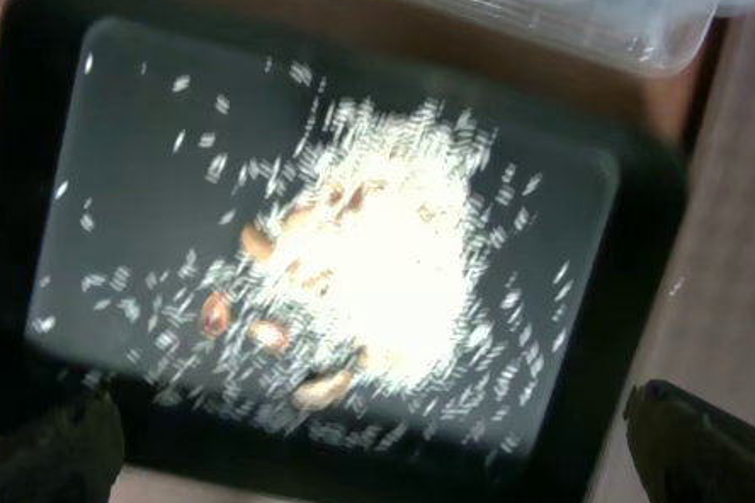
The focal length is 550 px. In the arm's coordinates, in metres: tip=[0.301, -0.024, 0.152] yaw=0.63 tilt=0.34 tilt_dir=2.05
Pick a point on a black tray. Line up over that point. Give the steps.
Black tray: at (99, 41)
Where the gripper would land: (348, 250)
Offset right in the picture: about -0.109 m
Offset up in the picture: about 0.092 m
Picture right, in the arm's axes = (cos(yaw), sin(yaw)) = (cos(0.63), sin(0.63)) = (0.808, 0.589)
Picture up, in the arm's axes = (-sin(yaw), cos(yaw)) = (-0.589, 0.808)
Move = offset right * picture right + offset up * picture up = -0.109 * (0.808, 0.589) + 0.092 * (-0.589, 0.808) = (-0.142, 0.010) m
Target = tip + move = (0.301, -0.024) + (-0.142, 0.010) = (0.159, -0.014) m
Distance to move = sqrt((-0.142)^2 + 0.010^2) = 0.142 m
Lined up already (within 0.02 m)? 0.142 >= 0.02, so no
